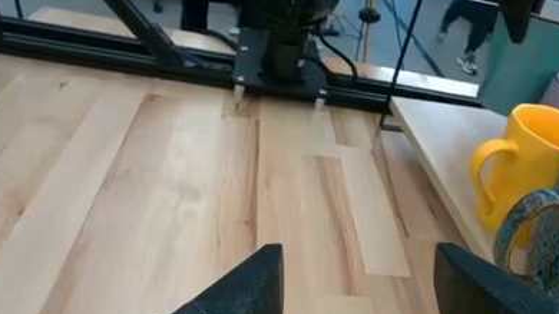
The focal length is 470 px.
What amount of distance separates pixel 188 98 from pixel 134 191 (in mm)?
194

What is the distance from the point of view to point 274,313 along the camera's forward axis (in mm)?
89

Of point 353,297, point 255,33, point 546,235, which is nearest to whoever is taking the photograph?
point 546,235

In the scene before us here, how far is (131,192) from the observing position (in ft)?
1.393

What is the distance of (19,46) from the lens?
1.966 feet

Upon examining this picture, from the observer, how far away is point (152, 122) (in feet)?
1.731

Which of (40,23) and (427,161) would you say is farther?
(40,23)

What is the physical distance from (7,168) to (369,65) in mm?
543

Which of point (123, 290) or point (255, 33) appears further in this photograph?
point (255, 33)

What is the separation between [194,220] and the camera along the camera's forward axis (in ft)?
1.336

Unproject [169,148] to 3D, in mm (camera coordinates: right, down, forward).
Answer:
(-112, -8, 493)

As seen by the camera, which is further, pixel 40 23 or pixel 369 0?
pixel 369 0

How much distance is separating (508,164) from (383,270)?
0.447 feet

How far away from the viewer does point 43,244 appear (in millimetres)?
358

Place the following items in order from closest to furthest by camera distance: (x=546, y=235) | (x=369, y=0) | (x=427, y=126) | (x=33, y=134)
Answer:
(x=546, y=235) < (x=33, y=134) < (x=427, y=126) < (x=369, y=0)

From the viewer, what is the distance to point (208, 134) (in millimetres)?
528

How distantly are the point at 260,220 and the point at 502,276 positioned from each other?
347mm

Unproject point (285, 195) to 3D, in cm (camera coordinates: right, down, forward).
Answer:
(0.7, 3.8, 45.9)

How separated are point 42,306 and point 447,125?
18.09 inches

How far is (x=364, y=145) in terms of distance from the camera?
0.569 m

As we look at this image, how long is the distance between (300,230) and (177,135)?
18.5 cm

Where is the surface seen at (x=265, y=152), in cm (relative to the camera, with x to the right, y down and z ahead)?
(-1.4, -0.4, 51.8)

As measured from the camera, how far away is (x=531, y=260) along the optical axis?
0.305m
